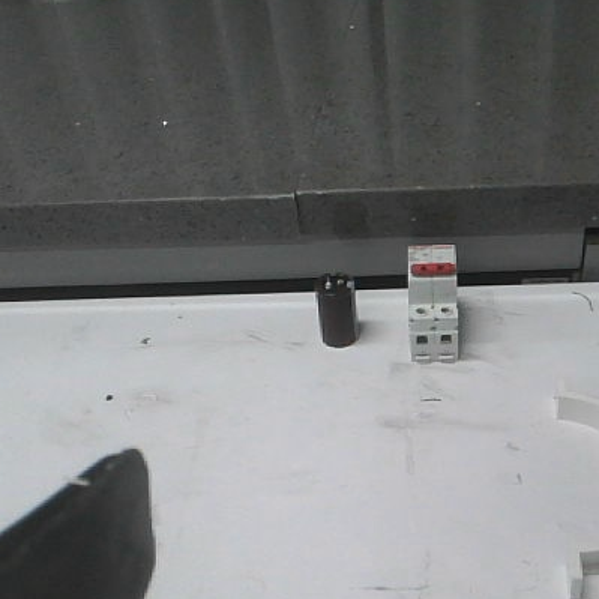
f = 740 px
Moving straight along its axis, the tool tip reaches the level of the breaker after 39.8 centimeters.
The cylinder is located 42.8 centimeters from the end effector's fingertips.
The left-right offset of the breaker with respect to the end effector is 3.2 centimeters right.
